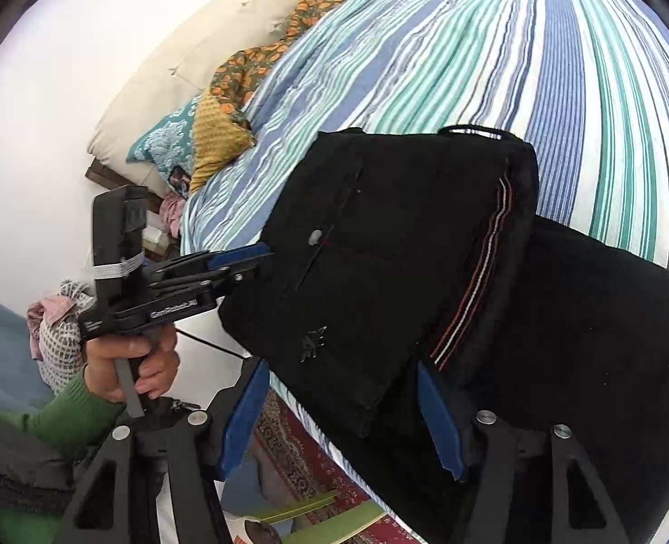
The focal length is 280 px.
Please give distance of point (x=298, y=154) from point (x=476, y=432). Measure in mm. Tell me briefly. distance from point (x=298, y=154) to point (x=476, y=432) is roughly 436mm
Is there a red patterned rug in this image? yes
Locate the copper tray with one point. No copper tray in view, so I can't say.
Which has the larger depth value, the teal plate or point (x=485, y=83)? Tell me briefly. I don't see the teal plate anywhere in the frame.
